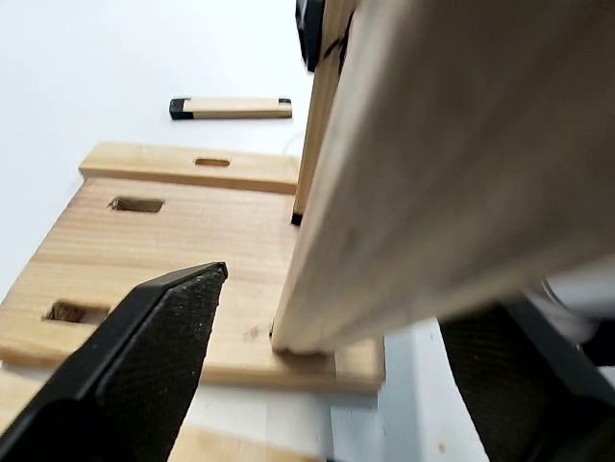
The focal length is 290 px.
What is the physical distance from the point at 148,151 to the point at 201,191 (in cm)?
6.8

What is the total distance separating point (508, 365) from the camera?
2.33 inches

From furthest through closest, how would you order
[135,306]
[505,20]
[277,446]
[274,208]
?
[274,208]
[277,446]
[135,306]
[505,20]

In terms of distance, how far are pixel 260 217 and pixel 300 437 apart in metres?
0.150

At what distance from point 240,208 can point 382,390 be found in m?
0.166

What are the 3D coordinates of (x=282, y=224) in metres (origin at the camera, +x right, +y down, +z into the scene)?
(-0.025, -0.019, 0.225)

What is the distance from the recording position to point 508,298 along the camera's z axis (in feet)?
0.210

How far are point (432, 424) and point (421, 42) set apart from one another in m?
0.198

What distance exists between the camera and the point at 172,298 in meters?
0.068

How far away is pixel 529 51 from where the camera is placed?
0.123 feet

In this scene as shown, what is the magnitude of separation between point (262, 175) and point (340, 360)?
0.538 ft

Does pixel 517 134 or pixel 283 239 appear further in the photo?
pixel 283 239

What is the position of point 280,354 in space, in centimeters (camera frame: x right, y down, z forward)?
(-2.1, 6.2, 17.1)

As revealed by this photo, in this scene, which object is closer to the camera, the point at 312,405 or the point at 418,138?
the point at 418,138

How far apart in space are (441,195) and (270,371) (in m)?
0.146

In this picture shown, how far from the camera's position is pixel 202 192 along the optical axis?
0.238 m

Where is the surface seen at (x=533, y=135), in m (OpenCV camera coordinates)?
(0.031, -0.016, 0.041)

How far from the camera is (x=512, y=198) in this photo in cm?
4.8

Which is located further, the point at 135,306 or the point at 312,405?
the point at 312,405

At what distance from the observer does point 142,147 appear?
259 mm

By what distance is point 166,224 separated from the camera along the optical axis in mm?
217

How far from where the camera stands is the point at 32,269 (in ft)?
0.616

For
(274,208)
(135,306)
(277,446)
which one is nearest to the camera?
(135,306)
